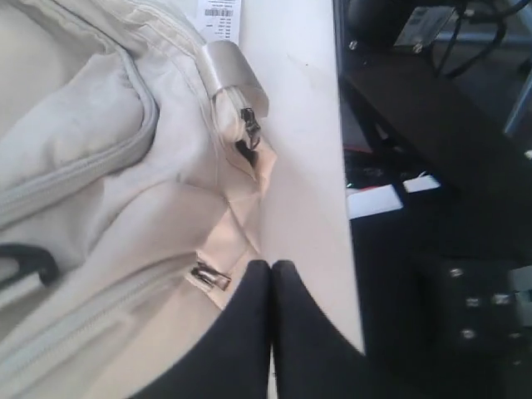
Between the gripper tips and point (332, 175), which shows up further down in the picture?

The gripper tips

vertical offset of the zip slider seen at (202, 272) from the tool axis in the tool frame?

Down 10.0 centimeters

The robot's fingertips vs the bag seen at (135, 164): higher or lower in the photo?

Lower

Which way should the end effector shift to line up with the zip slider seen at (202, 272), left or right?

Left

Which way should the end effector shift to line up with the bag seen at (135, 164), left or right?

Left

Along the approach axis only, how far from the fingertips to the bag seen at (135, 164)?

Approx. 17.3 centimeters

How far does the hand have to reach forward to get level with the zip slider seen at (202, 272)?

Approx. 16.2 centimeters

